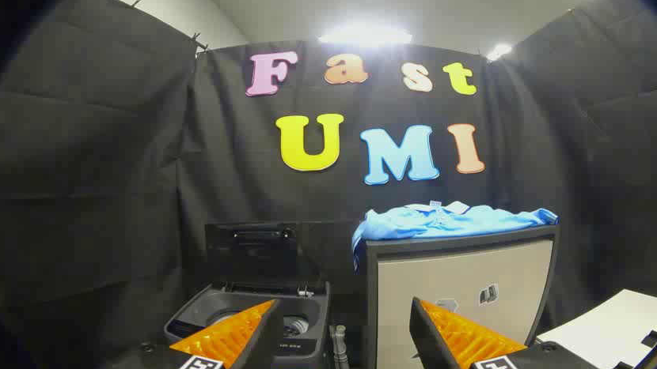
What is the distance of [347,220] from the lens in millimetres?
1132

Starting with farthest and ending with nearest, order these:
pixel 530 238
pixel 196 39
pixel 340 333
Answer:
1. pixel 196 39
2. pixel 340 333
3. pixel 530 238

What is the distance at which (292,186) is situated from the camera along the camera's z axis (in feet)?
3.785

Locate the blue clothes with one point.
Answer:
(450,220)

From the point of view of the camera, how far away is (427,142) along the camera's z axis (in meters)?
1.164

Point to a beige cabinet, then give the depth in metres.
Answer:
(457, 288), 0.365 metres

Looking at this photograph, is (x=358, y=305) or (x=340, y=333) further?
(x=358, y=305)

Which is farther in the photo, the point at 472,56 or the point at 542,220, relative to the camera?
the point at 472,56

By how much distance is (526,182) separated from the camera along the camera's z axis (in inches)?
37.53

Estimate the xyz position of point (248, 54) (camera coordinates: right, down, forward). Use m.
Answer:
(-0.472, -0.857, 1.268)

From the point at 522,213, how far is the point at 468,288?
217 mm

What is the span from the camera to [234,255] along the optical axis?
2.252 feet

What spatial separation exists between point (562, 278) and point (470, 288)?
0.870 m

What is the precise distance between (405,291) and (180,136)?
118.0cm

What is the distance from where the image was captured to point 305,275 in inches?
26.11

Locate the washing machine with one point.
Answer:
(283, 351)

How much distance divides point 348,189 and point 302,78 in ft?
2.326

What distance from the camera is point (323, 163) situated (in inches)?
46.60

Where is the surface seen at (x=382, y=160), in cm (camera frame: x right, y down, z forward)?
(24.8, -12.8, 117.3)

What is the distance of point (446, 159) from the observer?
45.05 inches
